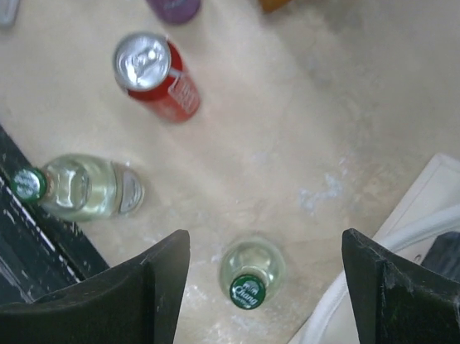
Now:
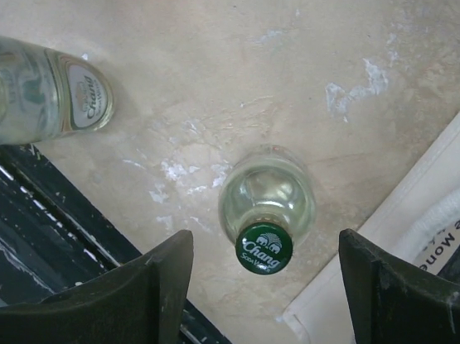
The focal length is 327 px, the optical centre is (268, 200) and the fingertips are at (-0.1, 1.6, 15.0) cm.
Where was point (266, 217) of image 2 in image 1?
[250, 272]
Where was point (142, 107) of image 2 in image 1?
[163, 199]
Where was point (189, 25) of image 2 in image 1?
[203, 146]
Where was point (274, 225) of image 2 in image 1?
[255, 277]
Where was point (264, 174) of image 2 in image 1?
[251, 249]
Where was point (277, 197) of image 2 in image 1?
[259, 265]
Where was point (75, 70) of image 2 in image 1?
[126, 175]
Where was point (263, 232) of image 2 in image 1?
[247, 280]
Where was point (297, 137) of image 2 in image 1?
[276, 225]
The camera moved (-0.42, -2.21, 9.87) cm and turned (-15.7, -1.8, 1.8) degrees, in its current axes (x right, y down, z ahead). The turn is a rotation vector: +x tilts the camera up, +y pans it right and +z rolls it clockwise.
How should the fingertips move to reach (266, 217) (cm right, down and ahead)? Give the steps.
In image 1: (250, 272)
Lens distortion: small
Without the rotation = (250, 272) rotated by (15.7, 1.8, -1.8) degrees = (261, 182)
Disparity in y = 182 - 217 = -35 px
Pixels from centre = 182 - 200 = -18 px
Depth = (focal length · move down - pixels from centre · move ahead) / disparity = (327 · (-2.21) - (-18) · 9.87) / (-35) = (-722.67 - (-177.66)) / (-35) = -545.01 / (-35) = 15.6 cm
Right of the camera = (x - centre x) · depth / focal length = (266 - 268) · 15.6 / 327 = -0.1 cm
Down from the camera = (y - centre y) · depth / focal length = (217 - 200) · 15.6 / 327 = 0.8 cm
Offset = (right, down, depth) - fingertips = (-0.1, 0.8, 15.6) - (-0.1, 1.6, 15.0) = (0.0, -0.8, 0.6) cm
Is that point where the fingertips would close? maybe
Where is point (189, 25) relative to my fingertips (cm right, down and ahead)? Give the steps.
In image 1: (203, 146)
Lens distortion: small, but the shift is too small to rely on once the turn is undone
Depth ≈ 27.8 cm
Right of the camera ≈ -6.8 cm
Down from the camera ≈ -15.1 cm
Offset = (right, down, depth) - fingertips = (-6.8, -15.1, 27.8) - (-0.1, 1.6, 15.0) = (-6.7, -16.7, 12.8) cm
Is that point where the fingertips would close? no
